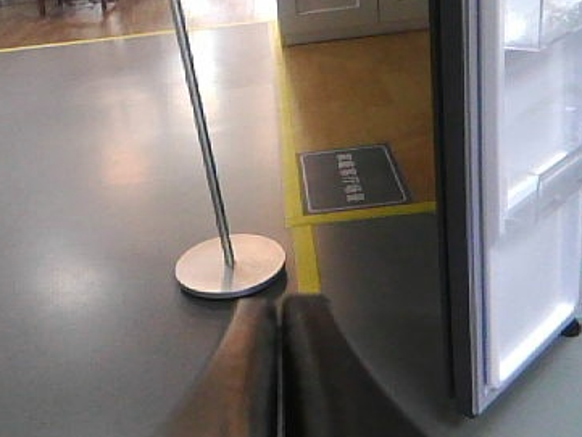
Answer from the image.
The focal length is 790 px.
[INFO] the surface at (224,287) observed depth (feet): 6.1
[INFO] d(the surface at (523,70), the surface at (447,99)) (feet): 0.4
[INFO] the surface at (532,313) camera depth (feet): 4.7
[INFO] distant one of the surface at (523,70), the surface at (407,263): surface at (407,263)
